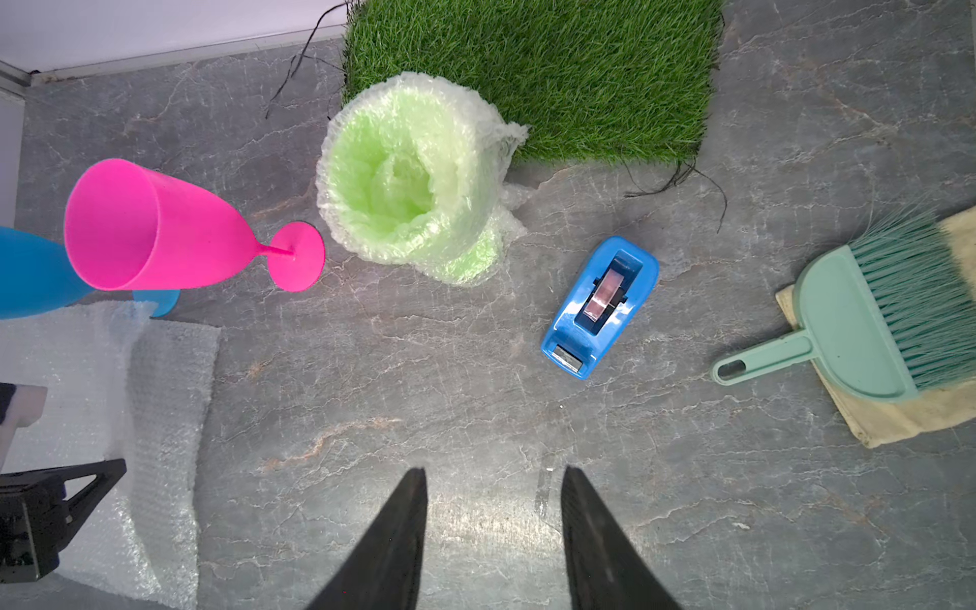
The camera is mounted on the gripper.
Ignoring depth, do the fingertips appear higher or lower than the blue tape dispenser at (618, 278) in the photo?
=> The fingertips are lower in the photo.
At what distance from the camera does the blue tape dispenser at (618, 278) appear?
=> Estimated at 27.4 centimeters.
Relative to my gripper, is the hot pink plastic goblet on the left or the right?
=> Hmm, left.
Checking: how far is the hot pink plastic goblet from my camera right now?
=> Maybe 24.4 centimeters.
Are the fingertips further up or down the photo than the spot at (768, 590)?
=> The fingertips are further up in the photo.
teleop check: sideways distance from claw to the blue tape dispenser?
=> Maybe 10.0 centimeters right.
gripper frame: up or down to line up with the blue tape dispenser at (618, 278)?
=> Move the gripper down.
